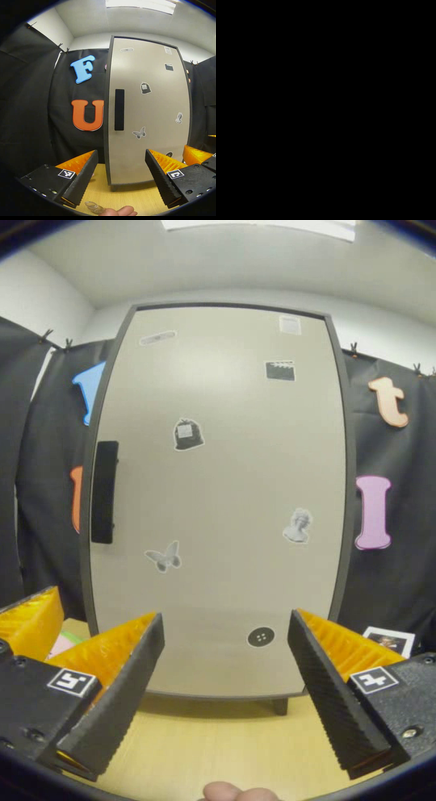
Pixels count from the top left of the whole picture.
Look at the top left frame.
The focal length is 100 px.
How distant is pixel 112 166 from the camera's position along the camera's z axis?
29.8 cm

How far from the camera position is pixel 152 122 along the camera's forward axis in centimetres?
30.8

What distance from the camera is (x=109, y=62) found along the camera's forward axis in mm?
339

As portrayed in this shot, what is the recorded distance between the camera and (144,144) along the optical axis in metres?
0.301

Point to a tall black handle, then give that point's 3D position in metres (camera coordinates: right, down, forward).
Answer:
[119, 109], at (0.038, 0.006, 0.315)

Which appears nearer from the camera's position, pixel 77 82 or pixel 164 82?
pixel 164 82

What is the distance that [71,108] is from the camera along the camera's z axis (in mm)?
811

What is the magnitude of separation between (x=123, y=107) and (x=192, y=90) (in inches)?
42.15

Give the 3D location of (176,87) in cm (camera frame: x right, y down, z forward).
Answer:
(28.3, -10.3, 31.9)

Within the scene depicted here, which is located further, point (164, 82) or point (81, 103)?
point (81, 103)

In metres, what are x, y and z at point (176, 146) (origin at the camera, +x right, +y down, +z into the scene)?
(0.275, 0.188, 0.290)

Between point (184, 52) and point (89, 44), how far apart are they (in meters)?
1.411

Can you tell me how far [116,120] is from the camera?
312mm

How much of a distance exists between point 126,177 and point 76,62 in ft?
3.859

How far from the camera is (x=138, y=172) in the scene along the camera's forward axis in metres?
0.291

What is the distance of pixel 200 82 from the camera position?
72.3cm

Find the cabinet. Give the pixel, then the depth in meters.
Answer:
(149, 114), 0.311 meters

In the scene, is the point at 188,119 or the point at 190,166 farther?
the point at 188,119

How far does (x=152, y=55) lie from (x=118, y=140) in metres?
0.434
